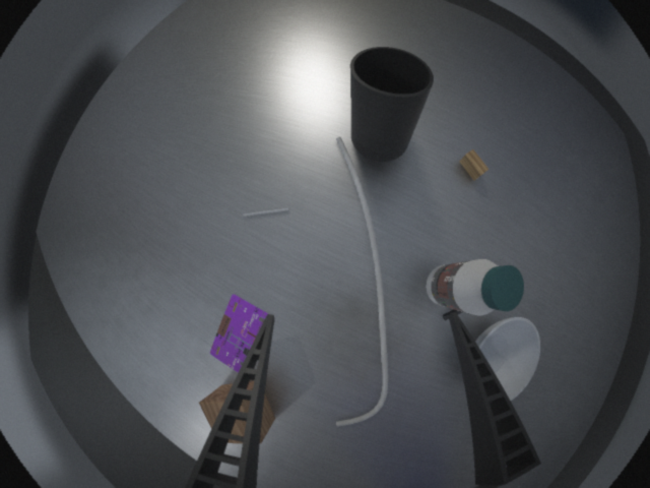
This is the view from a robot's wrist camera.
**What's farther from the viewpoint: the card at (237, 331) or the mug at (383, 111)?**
the card

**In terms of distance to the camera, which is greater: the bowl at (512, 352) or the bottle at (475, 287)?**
the bowl

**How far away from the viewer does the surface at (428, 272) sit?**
9.0 in

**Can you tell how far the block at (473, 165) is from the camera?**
8.7 in

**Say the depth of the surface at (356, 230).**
9.5 in

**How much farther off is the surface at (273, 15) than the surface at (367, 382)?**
4.3 in

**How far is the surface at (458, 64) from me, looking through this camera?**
10.4 in

